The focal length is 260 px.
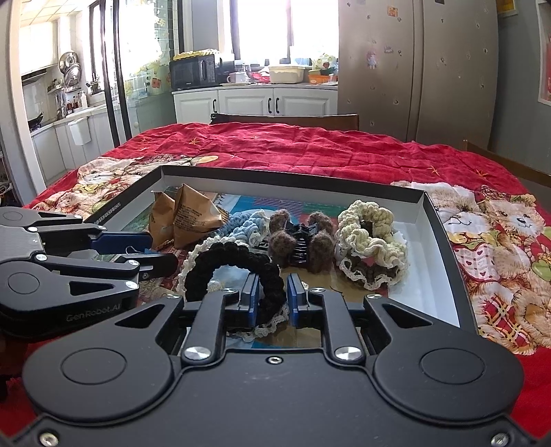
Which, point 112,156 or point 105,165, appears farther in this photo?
point 112,156

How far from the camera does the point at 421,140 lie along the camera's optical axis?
45.60 inches

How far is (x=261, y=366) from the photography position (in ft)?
0.17

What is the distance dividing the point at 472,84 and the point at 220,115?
4.138 ft

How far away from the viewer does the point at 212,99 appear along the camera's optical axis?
180.1 cm

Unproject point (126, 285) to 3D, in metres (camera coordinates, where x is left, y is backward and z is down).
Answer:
(0.080, -0.119, 0.037)

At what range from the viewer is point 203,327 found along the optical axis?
0.220ft

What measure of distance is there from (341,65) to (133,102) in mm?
1570

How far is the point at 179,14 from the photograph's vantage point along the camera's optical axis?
67.66 inches

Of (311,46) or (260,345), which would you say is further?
(311,46)

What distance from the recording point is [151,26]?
154.7cm

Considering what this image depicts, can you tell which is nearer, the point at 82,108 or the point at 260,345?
the point at 260,345

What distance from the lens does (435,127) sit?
1099mm

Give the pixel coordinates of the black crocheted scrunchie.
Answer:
(238,272)

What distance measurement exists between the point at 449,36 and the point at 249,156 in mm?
1285

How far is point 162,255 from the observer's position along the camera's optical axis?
0.18 metres

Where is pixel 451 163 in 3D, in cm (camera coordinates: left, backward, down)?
(-34.4, -40.4, -10.3)
